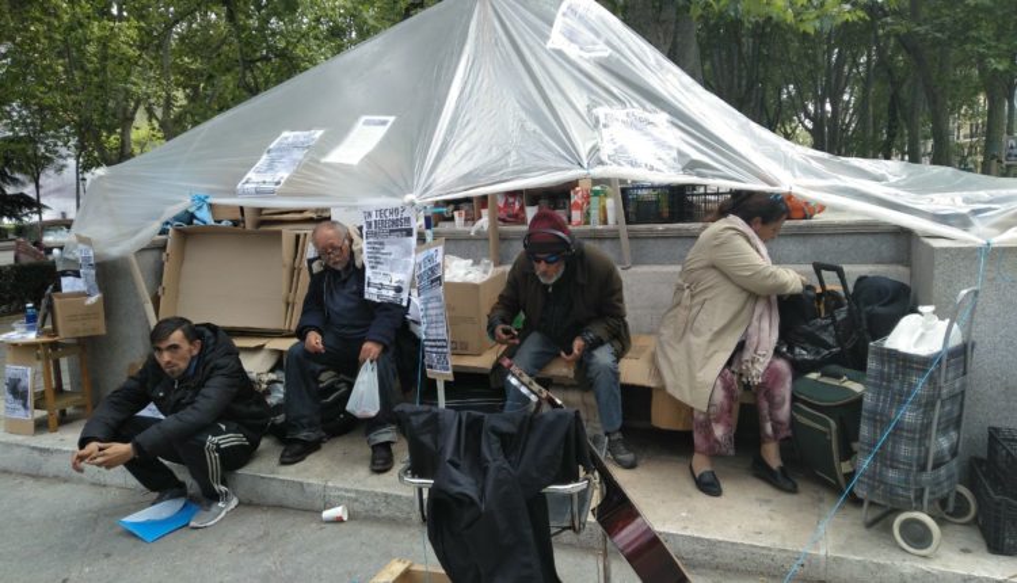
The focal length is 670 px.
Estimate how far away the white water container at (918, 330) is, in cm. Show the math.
Edge pixels: (883, 345), (949, 320)
Actual size ≈ 31.4 cm
Size in the image = sqrt((949 - 883)^2 + (345 - 320)^2) = 71 px
Depth = focal length * actual size / size in the image = 670 * 31.4 / 71 = 296.3 cm
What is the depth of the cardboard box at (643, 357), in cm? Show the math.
Edge pixels: (640, 334), (640, 386)
Actual size ≈ 33.1 cm
Size in the image = 386 - 334 = 52 px
Depth = focal length * actual size / size in the image = 670 * 33.1 / 52 = 426.5 cm
